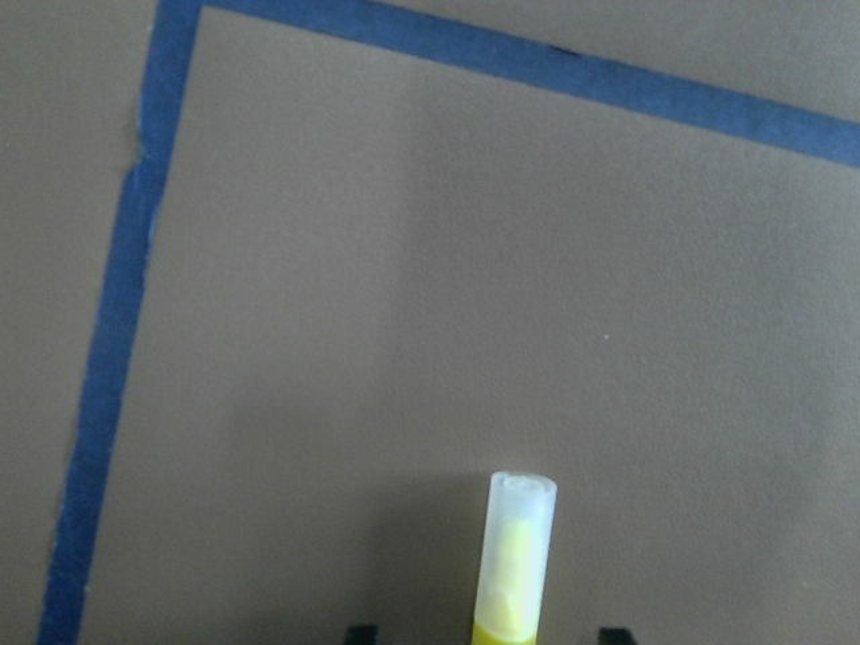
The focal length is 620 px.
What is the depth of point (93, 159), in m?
0.148
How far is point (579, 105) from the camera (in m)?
0.151
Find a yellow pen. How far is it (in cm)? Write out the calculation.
Position in the image: (520, 504)
Edges: (481, 556), (546, 564)
Span in pixels = √((546 - 481)² + (564 - 556)²) = 65 px
Physical span ≈ 1.6 cm
Distance from the camera = focal length × physical span / span in pixels = 620 × 1.6 / 65 = 15.3 cm
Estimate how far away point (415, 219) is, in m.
0.151
